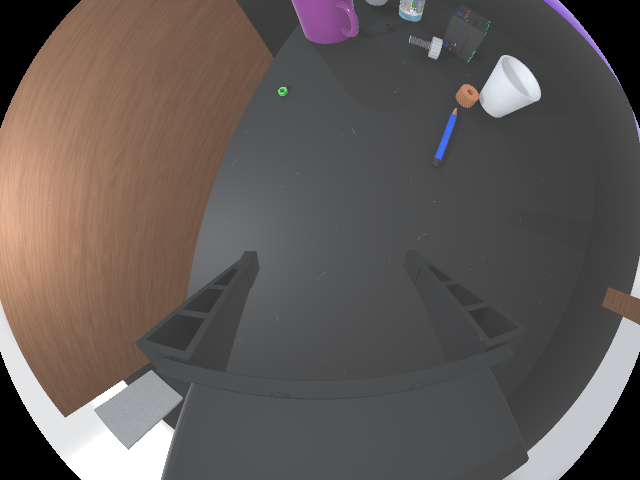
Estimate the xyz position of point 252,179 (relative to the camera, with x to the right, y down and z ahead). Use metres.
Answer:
(-0.096, -0.086, 0.280)

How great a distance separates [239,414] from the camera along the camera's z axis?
0.107 feet

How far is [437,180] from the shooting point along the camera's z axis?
0.23 m

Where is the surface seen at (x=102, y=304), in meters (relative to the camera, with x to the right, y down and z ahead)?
(-0.668, 0.198, 0.376)

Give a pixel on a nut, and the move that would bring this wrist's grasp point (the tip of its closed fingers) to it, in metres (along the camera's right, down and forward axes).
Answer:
(283, 89), offset (-0.062, -0.236, 0.141)

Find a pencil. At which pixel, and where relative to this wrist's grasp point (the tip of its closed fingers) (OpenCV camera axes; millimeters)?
(445,139), offset (156, -142, 104)

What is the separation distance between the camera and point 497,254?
22.6 centimetres

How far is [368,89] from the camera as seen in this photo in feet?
0.78

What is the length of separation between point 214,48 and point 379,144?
24.73 inches

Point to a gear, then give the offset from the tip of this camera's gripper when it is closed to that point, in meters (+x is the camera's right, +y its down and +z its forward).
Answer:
(465, 97), offset (0.194, -0.208, 0.079)

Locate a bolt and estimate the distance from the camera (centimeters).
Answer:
[431, 46], 18.3 centimeters

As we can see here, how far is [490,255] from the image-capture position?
229 mm

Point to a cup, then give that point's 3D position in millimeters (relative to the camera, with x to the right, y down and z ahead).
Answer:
(500, 96), at (235, -187, 156)

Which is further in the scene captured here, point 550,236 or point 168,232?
point 168,232

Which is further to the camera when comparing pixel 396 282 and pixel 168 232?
pixel 168 232

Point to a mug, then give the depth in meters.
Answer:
(327, 20), 0.184 meters

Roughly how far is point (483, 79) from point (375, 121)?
0.22m

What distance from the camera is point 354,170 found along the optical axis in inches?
10.01

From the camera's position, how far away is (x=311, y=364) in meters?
0.29

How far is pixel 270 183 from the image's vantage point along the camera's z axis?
0.28m

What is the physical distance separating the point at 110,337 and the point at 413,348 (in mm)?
892

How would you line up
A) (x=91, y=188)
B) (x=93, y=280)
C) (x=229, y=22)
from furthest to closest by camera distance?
(x=229, y=22) > (x=93, y=280) > (x=91, y=188)

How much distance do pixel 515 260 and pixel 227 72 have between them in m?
0.90
